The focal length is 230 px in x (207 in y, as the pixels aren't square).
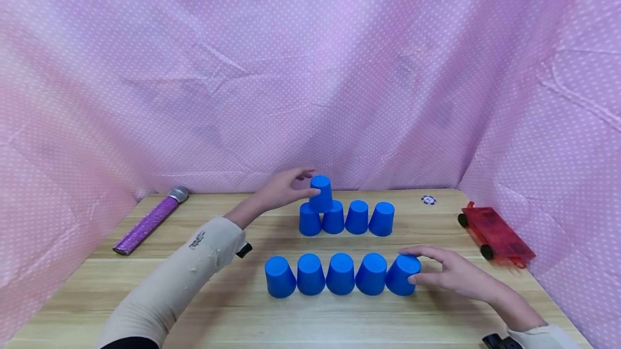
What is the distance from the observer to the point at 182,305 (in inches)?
12.42

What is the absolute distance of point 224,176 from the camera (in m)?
0.675

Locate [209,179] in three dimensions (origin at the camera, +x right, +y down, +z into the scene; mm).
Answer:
(-317, 17, 688)

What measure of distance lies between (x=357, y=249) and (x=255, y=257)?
0.794 ft

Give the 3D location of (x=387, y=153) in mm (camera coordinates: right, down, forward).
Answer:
(201, -65, 612)

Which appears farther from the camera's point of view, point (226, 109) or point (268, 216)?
point (268, 216)

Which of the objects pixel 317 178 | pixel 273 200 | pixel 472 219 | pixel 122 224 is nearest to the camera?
pixel 273 200

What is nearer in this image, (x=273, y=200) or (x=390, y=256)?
(x=273, y=200)

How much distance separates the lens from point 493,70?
508mm

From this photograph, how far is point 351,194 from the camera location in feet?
2.300

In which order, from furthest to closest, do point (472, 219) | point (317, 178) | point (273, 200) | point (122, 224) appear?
point (122, 224), point (472, 219), point (317, 178), point (273, 200)

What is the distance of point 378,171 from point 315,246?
0.290m

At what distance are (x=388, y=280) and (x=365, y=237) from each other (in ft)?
0.430

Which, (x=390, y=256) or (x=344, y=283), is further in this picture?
(x=390, y=256)

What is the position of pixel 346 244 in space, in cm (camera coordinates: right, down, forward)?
(7.9, 18.9, 54.7)

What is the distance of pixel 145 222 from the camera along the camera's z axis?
1.908 feet

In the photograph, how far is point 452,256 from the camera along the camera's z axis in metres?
0.373

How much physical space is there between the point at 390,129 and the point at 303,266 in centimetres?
42.5

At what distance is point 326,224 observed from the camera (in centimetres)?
57.6

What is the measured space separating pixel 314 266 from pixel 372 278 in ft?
0.361

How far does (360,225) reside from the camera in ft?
1.857

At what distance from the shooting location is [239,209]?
399mm

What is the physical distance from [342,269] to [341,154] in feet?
1.099
